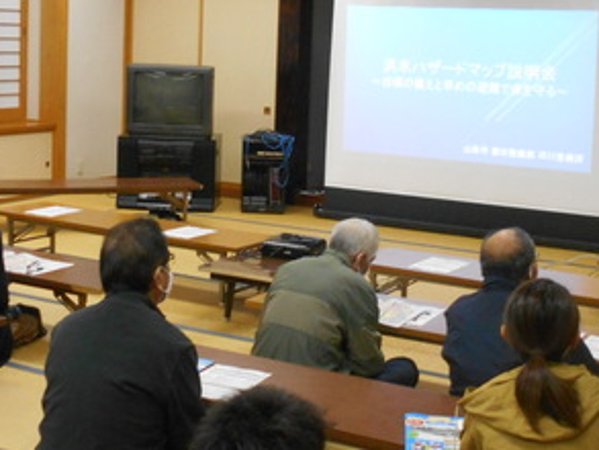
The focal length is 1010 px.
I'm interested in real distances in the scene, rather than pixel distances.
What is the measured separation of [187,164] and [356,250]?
525cm

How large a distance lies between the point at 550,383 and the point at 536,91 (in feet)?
18.2

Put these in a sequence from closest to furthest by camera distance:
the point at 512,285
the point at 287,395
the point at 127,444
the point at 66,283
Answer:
the point at 287,395 < the point at 127,444 < the point at 512,285 < the point at 66,283

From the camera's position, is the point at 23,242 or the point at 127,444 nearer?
the point at 127,444

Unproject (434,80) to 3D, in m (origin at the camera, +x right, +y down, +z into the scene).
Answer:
(1.07, -1.15, 7.97)

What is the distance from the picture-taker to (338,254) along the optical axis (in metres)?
3.75

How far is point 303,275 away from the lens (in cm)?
370

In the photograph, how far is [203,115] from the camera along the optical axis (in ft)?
29.4

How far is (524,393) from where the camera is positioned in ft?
7.75

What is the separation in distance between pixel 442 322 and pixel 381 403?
1204mm

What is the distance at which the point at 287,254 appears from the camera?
17.7 feet

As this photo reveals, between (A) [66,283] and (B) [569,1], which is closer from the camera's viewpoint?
(A) [66,283]

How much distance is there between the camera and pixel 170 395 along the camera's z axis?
2.64m

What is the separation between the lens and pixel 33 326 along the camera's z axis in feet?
17.1

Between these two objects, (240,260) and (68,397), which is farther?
(240,260)

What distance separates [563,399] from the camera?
2333 millimetres

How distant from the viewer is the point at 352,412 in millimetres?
3090

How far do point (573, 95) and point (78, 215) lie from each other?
3.70 meters

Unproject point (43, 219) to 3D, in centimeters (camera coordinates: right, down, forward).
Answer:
(-155, -4, 618)

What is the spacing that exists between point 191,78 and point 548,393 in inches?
276

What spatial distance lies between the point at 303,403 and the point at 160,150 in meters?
7.49

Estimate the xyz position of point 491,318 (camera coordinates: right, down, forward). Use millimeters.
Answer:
(602, 288, 3212)

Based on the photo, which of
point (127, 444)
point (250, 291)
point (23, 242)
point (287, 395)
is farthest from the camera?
point (23, 242)
